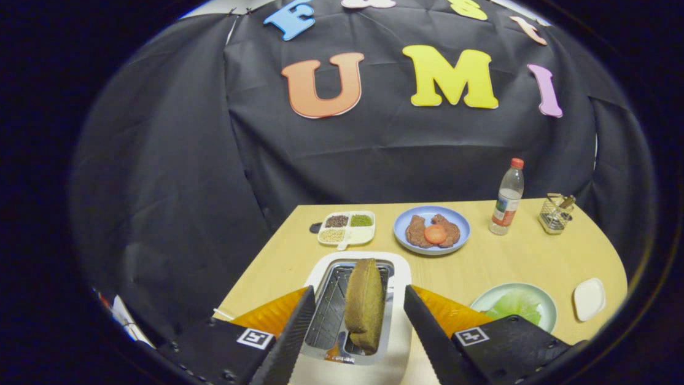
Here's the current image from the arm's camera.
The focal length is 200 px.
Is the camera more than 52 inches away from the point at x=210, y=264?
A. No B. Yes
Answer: A. No
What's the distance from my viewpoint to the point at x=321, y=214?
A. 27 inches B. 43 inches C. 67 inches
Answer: A. 27 inches
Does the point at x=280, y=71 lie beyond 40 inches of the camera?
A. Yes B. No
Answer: B. No
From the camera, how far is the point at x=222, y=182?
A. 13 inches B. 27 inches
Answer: B. 27 inches
